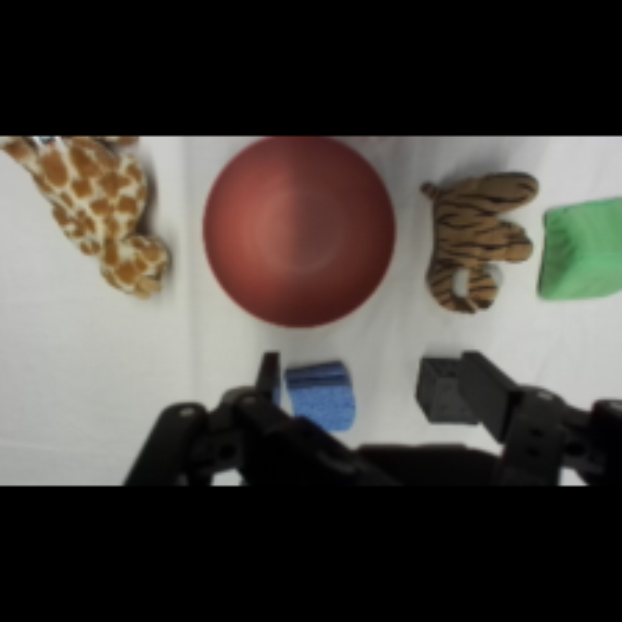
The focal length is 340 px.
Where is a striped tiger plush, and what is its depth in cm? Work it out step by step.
Location: (470, 234)
Edges: (479, 178), (487, 305)
Size in the image = √((487 - 479)² + (305 - 178)²) = 127 px
Physical size ≈ 12.2 cm
Distance from the camera = focal length · physical size / size in the image = 340 · 12.2 / 127 = 32.7 cm
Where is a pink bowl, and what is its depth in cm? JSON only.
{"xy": [301, 231], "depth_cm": 36.4}
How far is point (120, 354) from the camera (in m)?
0.417
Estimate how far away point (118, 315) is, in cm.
40.1
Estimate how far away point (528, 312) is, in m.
0.388
